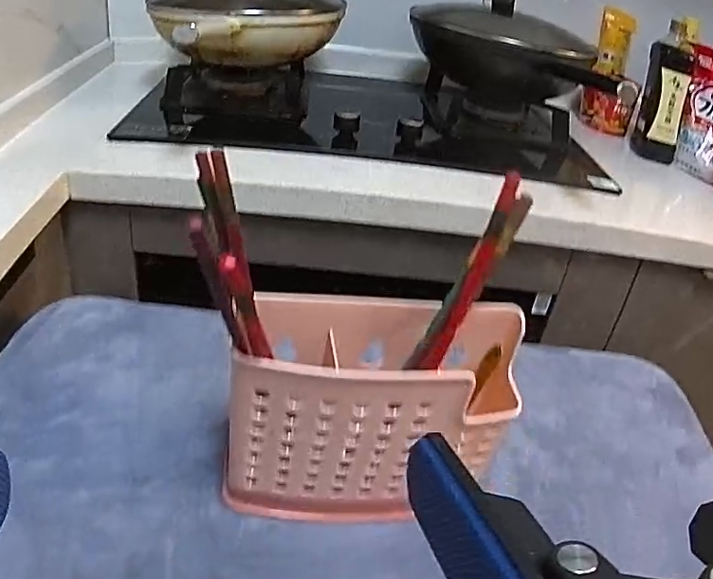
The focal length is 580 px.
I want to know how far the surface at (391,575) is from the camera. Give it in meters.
0.36

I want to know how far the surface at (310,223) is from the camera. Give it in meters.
0.72

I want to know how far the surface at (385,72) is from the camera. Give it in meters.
1.15

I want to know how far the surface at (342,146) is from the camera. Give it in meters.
0.80

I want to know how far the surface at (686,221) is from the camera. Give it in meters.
0.80

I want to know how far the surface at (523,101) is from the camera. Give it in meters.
0.88

